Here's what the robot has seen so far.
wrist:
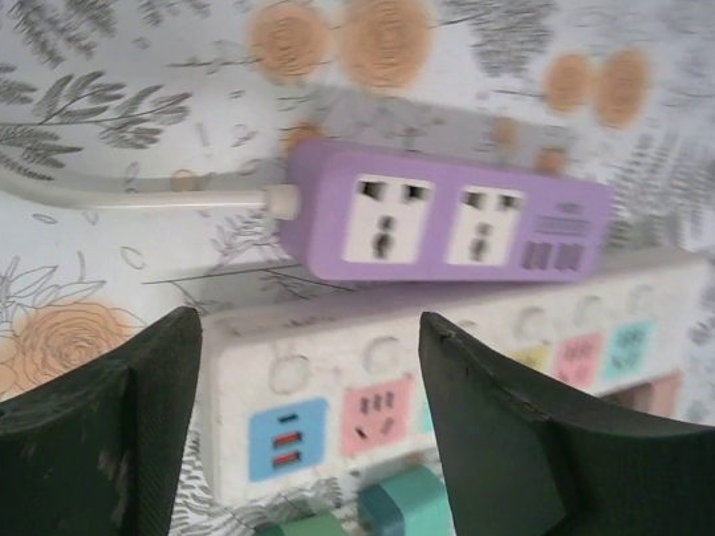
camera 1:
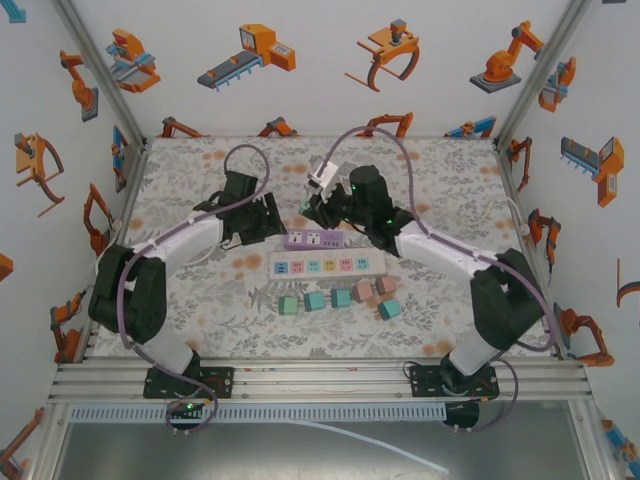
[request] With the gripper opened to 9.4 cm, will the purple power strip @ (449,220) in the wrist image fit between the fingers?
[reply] yes
